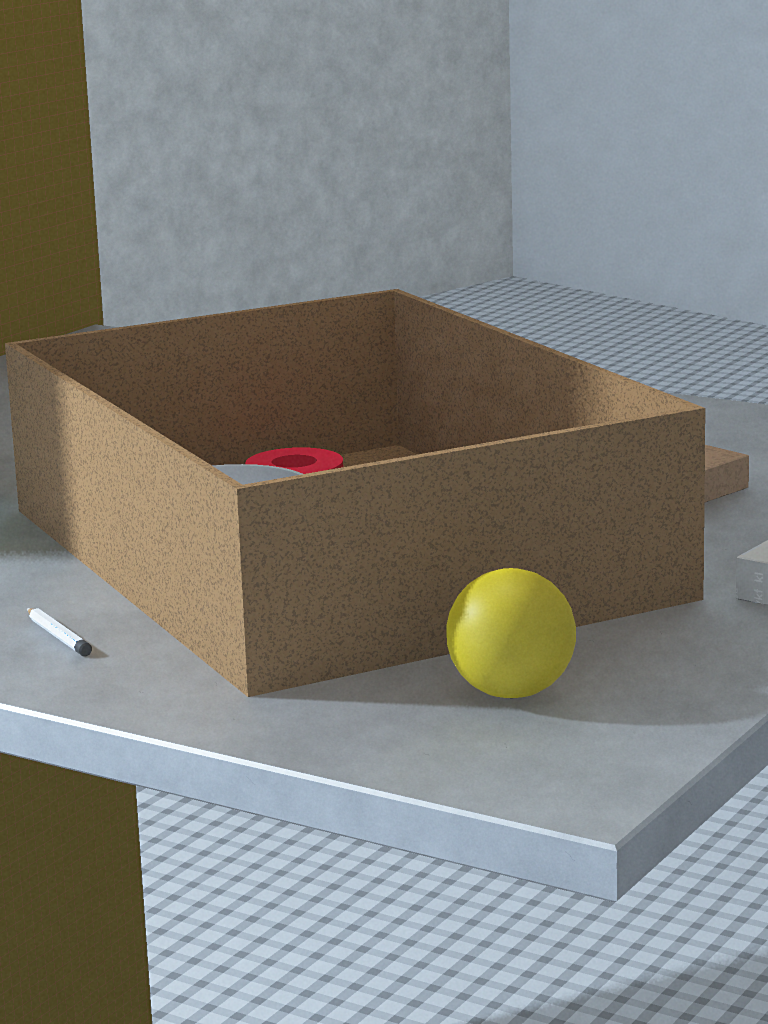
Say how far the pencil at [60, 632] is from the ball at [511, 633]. 1.0 ft
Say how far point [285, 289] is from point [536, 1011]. 11.2 ft
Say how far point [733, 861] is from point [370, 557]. 5.7 ft
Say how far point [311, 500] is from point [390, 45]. 15.6 ft
